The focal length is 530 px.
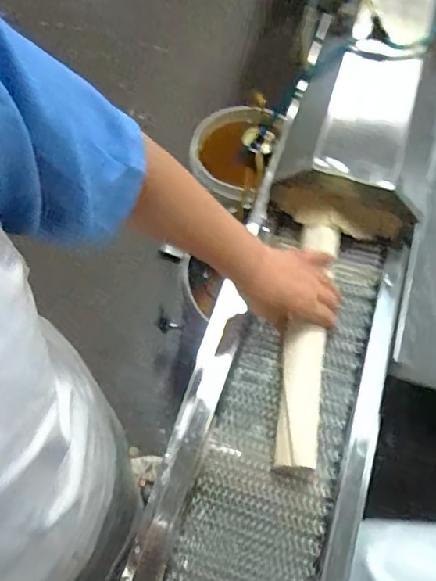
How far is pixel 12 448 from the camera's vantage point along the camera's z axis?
300mm

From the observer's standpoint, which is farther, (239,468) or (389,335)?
(389,335)

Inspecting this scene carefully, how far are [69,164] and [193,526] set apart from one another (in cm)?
41.8

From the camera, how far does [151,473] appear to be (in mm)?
1224

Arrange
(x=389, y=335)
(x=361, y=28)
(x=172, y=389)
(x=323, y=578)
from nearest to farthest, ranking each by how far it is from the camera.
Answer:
(x=323, y=578) → (x=389, y=335) → (x=361, y=28) → (x=172, y=389)

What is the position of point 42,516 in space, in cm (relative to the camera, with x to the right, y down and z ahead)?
(-11.9, 15.3, 35.9)

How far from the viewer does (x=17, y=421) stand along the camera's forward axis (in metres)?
0.303

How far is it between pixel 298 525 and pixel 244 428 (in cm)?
11.8

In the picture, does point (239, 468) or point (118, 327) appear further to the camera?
point (118, 327)

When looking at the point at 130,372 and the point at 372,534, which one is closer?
the point at 372,534

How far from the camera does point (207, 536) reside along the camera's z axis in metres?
0.570

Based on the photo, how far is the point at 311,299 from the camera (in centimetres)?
61.6

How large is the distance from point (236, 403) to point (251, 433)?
0.040 meters

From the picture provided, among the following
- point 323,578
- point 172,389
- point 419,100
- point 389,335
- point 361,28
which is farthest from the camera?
point 172,389

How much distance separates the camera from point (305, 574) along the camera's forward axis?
552 millimetres

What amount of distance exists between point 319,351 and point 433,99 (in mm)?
610

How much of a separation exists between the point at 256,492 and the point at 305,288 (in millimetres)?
237

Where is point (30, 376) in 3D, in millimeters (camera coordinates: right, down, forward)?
(-111, 51, 314)

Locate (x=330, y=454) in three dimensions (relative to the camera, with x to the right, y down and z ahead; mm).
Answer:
(130, 189, 606)

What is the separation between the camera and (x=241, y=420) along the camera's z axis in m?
0.627

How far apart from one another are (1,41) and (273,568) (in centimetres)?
53.4

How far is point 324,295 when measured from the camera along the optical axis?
2.071 ft

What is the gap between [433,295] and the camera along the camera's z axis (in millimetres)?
724
